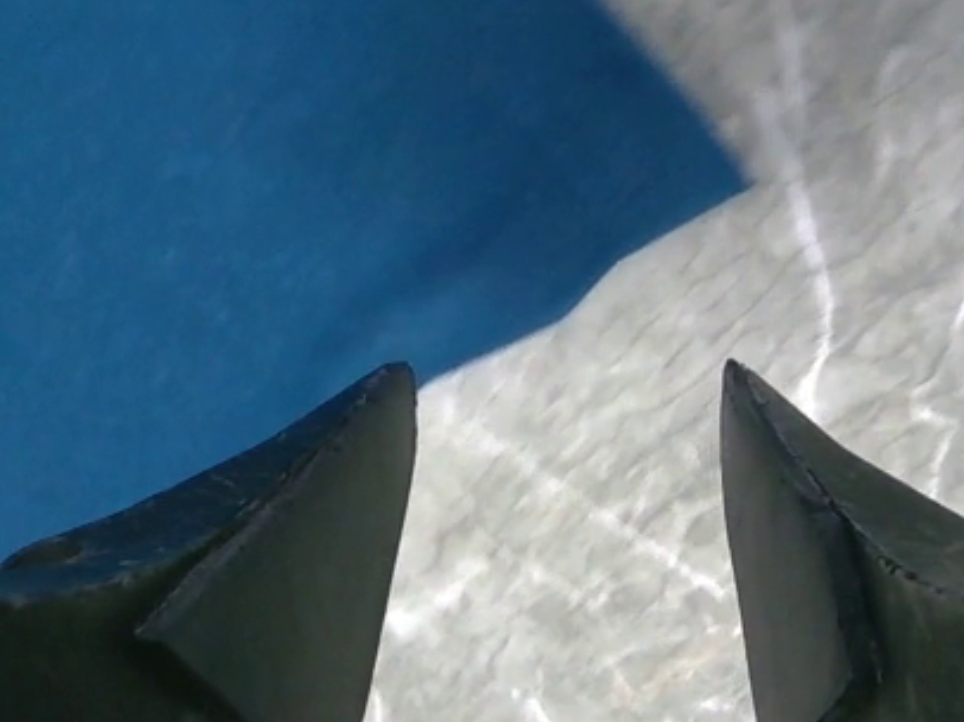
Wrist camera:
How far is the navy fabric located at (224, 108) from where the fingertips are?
around 7.7 cm

